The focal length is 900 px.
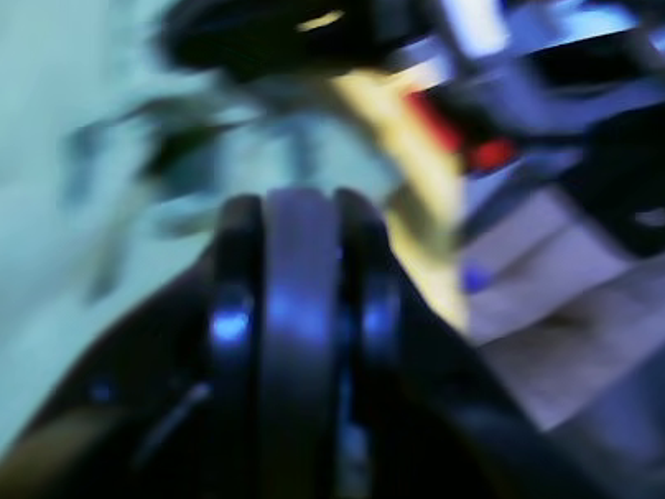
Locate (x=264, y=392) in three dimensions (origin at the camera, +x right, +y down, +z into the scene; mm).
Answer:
(-8, 16, 96)

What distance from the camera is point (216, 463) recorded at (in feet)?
0.322

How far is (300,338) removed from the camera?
96mm

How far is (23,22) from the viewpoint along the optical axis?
0.290 metres

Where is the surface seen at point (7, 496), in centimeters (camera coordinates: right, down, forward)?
(-2.7, 2.0, 7.0)

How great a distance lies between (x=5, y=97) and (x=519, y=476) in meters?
0.230

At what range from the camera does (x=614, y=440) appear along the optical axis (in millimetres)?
2406

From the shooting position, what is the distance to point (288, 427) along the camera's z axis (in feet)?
0.317

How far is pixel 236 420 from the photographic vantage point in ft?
0.320

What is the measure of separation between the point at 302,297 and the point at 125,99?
23.6 centimetres

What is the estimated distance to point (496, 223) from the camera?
1.336 metres

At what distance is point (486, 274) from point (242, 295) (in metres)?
1.296

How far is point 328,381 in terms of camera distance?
0.097 meters

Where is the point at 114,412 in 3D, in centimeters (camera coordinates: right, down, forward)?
(-2.1, 1.6, 8.4)

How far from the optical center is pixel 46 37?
11.65 inches
